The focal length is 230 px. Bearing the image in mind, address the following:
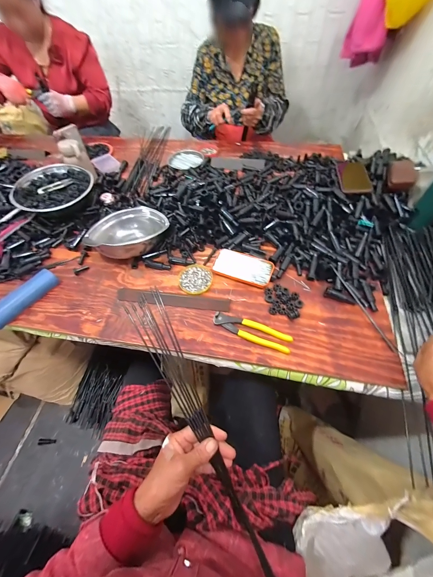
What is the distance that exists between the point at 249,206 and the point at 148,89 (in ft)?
5.084

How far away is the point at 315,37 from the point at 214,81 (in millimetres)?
724

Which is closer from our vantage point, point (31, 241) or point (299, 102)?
point (31, 241)

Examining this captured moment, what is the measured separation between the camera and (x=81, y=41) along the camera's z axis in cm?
101.4

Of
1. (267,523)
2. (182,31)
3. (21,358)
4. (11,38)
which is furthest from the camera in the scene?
(182,31)

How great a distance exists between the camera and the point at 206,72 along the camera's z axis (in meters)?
1.067

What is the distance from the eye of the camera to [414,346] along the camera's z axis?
486mm

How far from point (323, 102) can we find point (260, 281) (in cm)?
167.7

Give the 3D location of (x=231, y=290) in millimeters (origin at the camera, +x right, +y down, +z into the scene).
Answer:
(36, 6, 565)

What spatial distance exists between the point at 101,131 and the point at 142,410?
1463mm

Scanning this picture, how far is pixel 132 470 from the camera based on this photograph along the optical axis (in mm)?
460

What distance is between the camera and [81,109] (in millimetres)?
1119

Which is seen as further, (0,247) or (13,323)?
(0,247)

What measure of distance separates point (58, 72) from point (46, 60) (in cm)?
9.8

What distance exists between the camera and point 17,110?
164.1 centimetres

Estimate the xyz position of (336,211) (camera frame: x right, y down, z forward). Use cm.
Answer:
(34.4, -22.2, 67.8)

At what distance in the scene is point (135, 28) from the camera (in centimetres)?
132.5

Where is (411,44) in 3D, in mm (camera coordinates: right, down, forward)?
(769, -962, 931)

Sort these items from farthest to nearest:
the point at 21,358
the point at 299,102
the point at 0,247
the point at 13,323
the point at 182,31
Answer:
the point at 299,102
the point at 182,31
the point at 21,358
the point at 0,247
the point at 13,323

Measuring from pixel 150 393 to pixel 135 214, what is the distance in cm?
47.7

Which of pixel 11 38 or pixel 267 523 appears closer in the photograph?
pixel 267 523

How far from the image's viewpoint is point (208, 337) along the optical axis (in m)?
0.502

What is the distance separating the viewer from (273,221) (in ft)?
2.114
